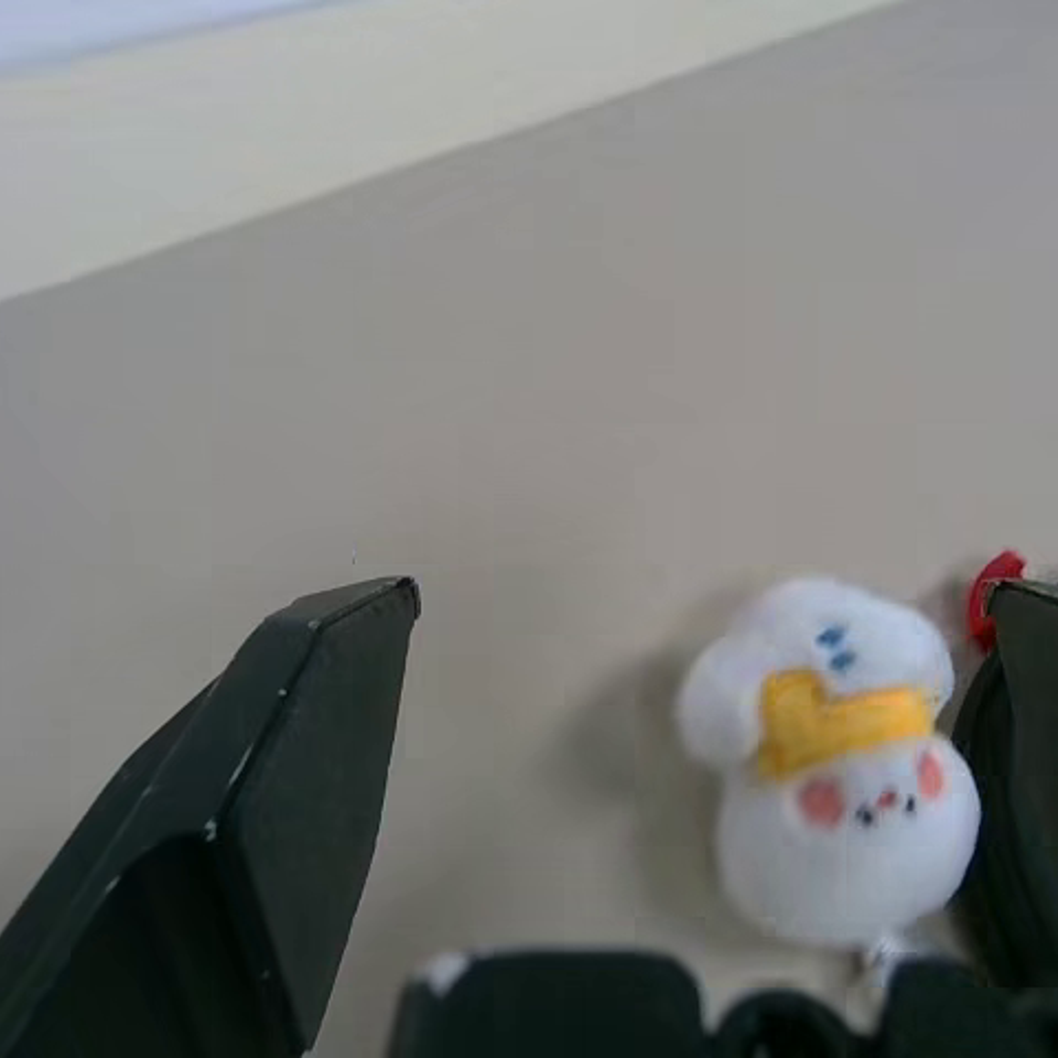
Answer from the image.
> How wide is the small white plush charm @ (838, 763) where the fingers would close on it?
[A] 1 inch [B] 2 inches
B
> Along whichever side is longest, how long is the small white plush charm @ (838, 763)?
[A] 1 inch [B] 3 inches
B
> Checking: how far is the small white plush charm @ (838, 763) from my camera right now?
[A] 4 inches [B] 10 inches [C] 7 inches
C
